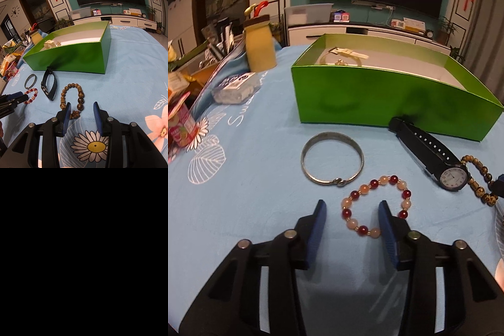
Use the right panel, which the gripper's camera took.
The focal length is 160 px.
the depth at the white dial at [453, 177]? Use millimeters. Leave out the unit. 125
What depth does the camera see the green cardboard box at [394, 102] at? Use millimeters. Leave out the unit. 151
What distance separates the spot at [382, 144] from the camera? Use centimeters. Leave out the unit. 17
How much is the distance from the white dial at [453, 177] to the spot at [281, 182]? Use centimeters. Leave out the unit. 17
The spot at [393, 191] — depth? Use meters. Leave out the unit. 0.14
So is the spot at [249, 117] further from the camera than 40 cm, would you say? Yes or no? No
